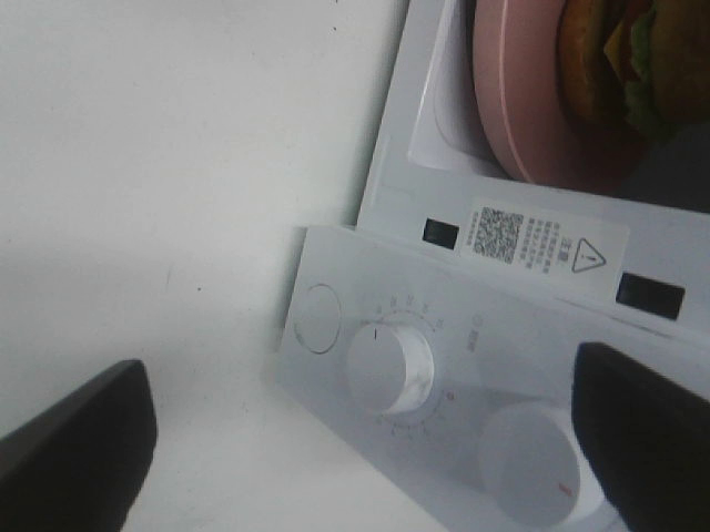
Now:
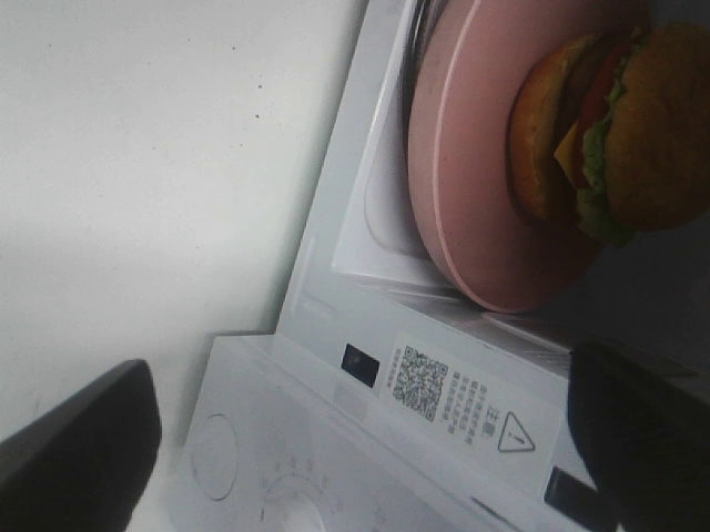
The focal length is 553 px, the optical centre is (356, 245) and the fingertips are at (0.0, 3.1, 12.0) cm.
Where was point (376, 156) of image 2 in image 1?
[443, 60]
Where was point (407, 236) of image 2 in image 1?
[470, 139]
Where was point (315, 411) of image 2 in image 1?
[413, 255]
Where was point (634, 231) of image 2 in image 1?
[676, 125]
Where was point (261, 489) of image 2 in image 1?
[366, 327]
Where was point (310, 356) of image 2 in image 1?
[392, 236]
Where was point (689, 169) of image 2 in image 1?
out of view
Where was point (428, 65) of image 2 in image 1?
out of view
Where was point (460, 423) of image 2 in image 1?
[537, 258]
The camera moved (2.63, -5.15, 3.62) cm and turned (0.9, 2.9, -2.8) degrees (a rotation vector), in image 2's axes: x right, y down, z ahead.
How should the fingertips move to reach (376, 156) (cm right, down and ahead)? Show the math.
Match in image 1: (443, 60)
Lens distortion: small
Without the rotation = (443, 60) rotated by (-0.9, -2.9, 2.8) degrees = (423, 75)
Disparity in y = 75 - 156 = -81 px
Pixels from centre = 75 - 245 = -170 px
Depth = (focal length * move down - pixels from centre * move ahead) / disparity = (553 * (-5.15) - (-170) * 3.62) / (-81) = (-2847.95 - (-615.4)) / (-81) = -2232.55 / (-81) = 27.6 cm
Right of the camera = (x - centre x) * depth / focal length = (376 - 356) * 27.6 / 553 = 1.0 cm
Down from the camera = (y - centre y) * depth / focal length = (156 - 245) * 27.6 / 553 = -4.4 cm
Offset = (right, down, depth) - fingertips = (1.0, -4.4, 27.6) - (0.0, 3.1, 12.0) = (1.0, -7.5, 15.6) cm
Between the fingers? no
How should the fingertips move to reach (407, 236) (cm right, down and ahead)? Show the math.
Match in image 1: (470, 139)
Lens distortion: small
Without the rotation = (470, 139) rotated by (-0.9, -2.9, 2.8) degrees = (446, 154)
Disparity in y = 154 - 236 = -82 px
Pixels from centre = 154 - 245 = -91 px
Depth = (focal length * move down - pixels from centre * move ahead) / disparity = (553 * (-5.15) - (-91) * 3.62) / (-82) = (-2847.95 - (-329.42)) / (-82) = -2518.53 / (-82) = 30.7 cm
Right of the camera = (x - centre x) * depth / focal length = (407 - 356) * 30.7 / 553 = 2.8 cm
Down from the camera = (y - centre y) * depth / focal length = (236 - 245) * 30.7 / 553 = -0.5 cm
Offset = (right, down, depth) - fingertips = (2.8, -0.5, 30.7) - (0.0, 3.1, 12.0) = (2.8, -3.6, 18.7) cm
Between the fingers? no
